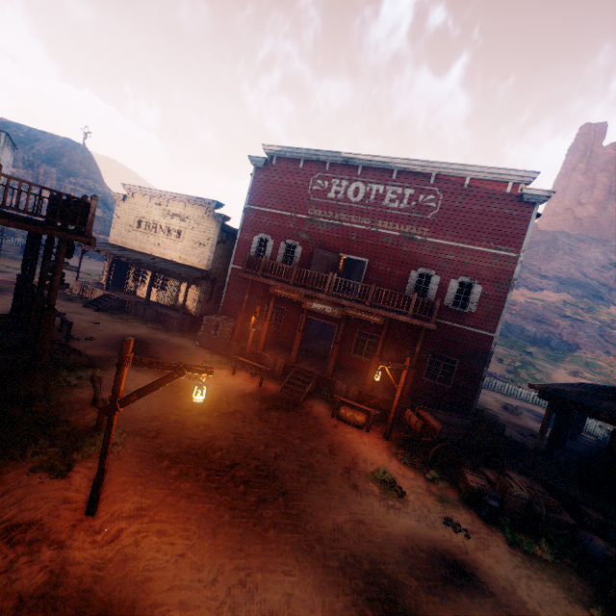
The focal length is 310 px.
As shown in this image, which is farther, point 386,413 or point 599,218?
point 599,218

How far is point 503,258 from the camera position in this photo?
15094 mm

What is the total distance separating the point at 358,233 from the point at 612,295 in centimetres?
6547

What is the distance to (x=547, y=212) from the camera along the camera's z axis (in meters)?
79.1

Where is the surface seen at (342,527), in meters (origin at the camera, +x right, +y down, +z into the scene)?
(0.78, 5.00, 7.00)

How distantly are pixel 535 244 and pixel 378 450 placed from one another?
74.6 meters

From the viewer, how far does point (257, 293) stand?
1983 centimetres

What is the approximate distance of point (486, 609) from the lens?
19.4 ft

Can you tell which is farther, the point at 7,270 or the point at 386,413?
the point at 7,270

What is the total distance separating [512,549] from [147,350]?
15391 millimetres

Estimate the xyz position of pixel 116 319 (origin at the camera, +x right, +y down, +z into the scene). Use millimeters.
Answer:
(-11883, 688, 19156)

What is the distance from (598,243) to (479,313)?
73.7m

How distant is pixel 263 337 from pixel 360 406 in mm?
6469

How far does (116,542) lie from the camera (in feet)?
17.5

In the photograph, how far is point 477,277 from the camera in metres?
15.5

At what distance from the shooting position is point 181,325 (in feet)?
65.4

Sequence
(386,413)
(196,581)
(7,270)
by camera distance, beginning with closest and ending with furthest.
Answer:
(196,581) < (386,413) < (7,270)

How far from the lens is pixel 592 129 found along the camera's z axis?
3002 inches

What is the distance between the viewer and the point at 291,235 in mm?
19078

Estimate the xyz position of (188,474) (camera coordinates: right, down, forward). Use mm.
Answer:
(-2878, 4011, 7398)

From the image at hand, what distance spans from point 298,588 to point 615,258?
3436 inches

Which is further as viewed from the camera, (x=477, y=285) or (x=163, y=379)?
(x=477, y=285)

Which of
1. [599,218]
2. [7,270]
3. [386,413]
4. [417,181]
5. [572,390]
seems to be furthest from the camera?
[599,218]
